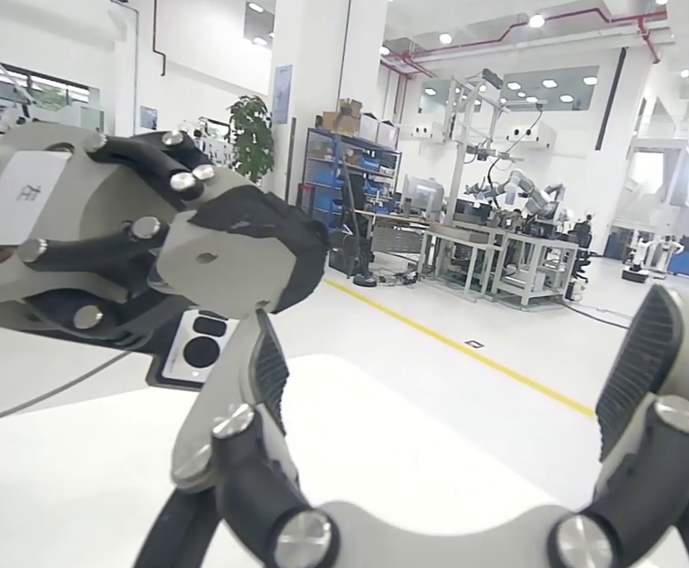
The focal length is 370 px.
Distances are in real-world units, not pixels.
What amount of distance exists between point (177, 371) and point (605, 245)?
23.586 feet

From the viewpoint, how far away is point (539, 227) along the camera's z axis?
150.14 inches

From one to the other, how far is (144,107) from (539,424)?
288.99 inches

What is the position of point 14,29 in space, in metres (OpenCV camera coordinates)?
(-4.113, -3.361, 6.223)

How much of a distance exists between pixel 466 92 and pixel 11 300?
4765 millimetres

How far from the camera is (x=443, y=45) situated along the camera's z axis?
252.44 inches

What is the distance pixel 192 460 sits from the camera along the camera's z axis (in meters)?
0.085

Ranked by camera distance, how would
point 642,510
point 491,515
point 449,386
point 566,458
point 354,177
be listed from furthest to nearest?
1. point 354,177
2. point 449,386
3. point 566,458
4. point 491,515
5. point 642,510

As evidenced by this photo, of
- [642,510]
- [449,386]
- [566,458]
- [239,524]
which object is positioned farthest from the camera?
[449,386]

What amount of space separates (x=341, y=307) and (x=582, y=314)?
281.6 centimetres

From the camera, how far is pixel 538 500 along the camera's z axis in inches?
16.49

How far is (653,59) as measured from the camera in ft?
15.216

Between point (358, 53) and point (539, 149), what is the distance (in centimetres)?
337.7

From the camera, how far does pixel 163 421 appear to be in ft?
1.794

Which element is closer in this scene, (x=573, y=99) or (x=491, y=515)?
(x=491, y=515)

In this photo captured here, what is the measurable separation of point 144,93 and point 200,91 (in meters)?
0.767

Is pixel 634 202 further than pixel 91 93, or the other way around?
pixel 91 93

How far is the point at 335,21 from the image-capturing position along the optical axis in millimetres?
4857

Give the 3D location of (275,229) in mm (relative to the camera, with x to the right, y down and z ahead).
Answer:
(-20, -18, 129)

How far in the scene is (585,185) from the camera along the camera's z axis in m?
5.480

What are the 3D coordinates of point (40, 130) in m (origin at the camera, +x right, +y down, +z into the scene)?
(-0.105, -0.056, 0.172)

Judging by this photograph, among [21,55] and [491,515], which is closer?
[491,515]

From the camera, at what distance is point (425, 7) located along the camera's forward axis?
5736mm
